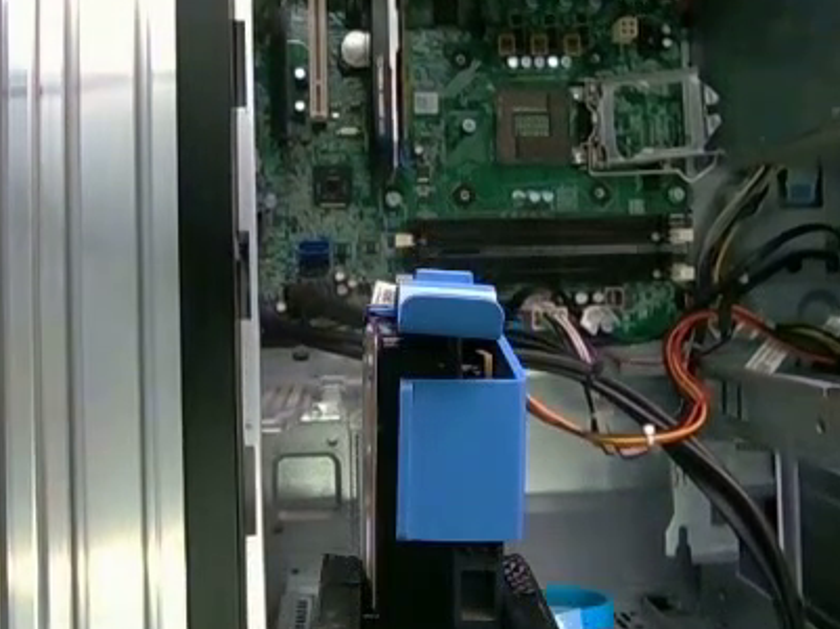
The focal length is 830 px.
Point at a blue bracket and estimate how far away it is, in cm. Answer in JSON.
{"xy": [459, 426], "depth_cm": 12.5}
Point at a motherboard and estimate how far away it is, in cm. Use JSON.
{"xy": [531, 158], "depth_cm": 45.0}
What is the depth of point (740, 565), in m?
0.405
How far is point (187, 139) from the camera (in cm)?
28.9
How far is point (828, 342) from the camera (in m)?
0.452
